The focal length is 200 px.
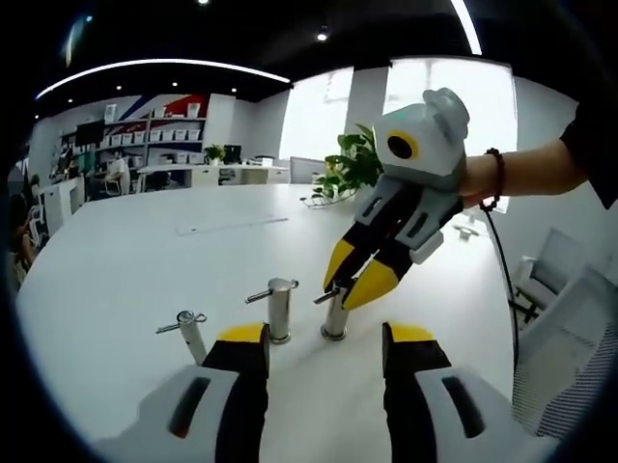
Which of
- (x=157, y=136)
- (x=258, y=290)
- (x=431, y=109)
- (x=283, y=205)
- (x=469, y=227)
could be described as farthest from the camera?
(x=157, y=136)

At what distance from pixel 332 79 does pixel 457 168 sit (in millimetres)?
4050

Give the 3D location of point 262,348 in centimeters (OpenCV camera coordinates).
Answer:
(-2.6, 5.0, 7.8)

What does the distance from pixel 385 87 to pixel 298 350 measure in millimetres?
3140

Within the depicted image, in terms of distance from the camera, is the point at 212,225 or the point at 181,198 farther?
the point at 181,198

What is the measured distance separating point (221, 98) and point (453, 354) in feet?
20.12

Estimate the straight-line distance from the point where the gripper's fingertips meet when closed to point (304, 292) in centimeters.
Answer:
14.6

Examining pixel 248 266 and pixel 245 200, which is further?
pixel 245 200

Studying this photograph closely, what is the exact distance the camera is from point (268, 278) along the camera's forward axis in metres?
0.28

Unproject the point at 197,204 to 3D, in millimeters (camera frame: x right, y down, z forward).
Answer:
(-405, -102, 578)

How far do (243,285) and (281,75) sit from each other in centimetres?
493.9

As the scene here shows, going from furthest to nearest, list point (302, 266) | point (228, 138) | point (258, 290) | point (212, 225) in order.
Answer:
point (228, 138) > point (212, 225) > point (302, 266) > point (258, 290)

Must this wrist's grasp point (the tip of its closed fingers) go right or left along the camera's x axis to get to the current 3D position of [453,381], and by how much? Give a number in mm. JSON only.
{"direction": "right", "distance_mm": 44}

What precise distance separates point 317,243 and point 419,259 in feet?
0.96

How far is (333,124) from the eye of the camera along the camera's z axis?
3164mm

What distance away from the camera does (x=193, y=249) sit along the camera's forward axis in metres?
0.31

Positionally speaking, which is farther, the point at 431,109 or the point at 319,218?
the point at 319,218

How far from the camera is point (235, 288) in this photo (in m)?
0.24

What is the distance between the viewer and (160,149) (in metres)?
3.42

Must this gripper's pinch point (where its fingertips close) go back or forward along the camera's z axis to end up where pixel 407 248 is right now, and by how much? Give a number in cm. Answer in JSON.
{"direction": "forward", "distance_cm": 3.0}

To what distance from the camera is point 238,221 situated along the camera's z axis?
18.81 inches

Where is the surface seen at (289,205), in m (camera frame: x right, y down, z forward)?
(-0.110, -0.101, 0.696)

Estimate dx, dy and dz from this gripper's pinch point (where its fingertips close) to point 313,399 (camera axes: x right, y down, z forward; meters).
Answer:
(-0.010, 0.070, 0.006)

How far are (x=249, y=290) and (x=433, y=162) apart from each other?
24.2cm

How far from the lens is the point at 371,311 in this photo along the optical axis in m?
0.24

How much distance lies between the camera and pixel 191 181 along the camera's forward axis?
2358 millimetres

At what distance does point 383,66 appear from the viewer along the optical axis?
214.4 centimetres
